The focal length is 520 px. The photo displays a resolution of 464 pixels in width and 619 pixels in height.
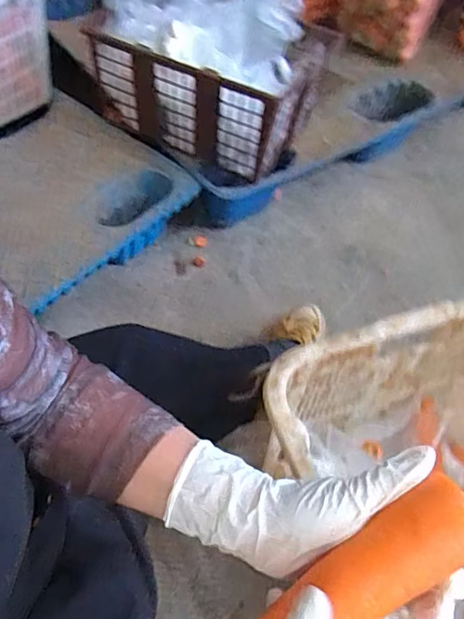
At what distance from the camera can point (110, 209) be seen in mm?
1107

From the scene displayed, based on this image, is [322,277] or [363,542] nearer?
[363,542]

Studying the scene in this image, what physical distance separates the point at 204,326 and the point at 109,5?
0.654 metres

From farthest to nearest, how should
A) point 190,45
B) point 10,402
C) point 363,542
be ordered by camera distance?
point 190,45, point 10,402, point 363,542

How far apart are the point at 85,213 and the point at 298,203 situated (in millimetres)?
529

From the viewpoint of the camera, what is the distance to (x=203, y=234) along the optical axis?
48.26 inches

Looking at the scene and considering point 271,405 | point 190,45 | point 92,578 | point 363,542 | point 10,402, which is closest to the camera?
point 363,542

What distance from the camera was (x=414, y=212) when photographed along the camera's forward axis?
4.506ft

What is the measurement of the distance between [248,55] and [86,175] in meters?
0.395

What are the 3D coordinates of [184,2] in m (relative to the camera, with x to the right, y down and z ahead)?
(-0.100, -0.597, 1.111)

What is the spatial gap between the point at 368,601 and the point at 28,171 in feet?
3.554

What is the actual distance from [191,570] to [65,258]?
0.601m

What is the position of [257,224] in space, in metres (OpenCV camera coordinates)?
(0.056, -0.193, 1.267)

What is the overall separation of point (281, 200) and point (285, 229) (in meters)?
0.089

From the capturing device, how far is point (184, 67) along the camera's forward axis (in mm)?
1024

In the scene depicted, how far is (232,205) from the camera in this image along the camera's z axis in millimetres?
1151

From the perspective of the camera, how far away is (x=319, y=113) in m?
1.316

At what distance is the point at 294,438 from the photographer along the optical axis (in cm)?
57.2

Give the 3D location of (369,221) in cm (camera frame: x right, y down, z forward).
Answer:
(32.6, -20.5, 133.4)

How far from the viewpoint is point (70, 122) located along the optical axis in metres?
1.202

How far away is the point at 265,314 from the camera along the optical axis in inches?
43.83

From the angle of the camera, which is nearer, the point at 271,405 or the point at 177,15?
the point at 271,405

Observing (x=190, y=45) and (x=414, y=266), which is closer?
(x=190, y=45)
